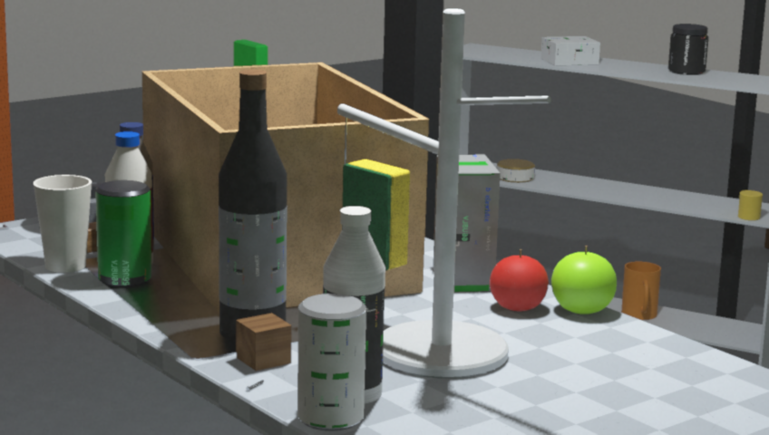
depth reading for the can near x=123, y=233 (metres) = 1.86
depth reading for the block near x=264, y=342 (metres) = 1.63
sensor-to-point at x=758, y=84 distance (metres) = 3.09
the box near x=475, y=223 range from camera (metres) = 1.88
the point at x=156, y=137 depth from viewpoint (metres) = 2.02
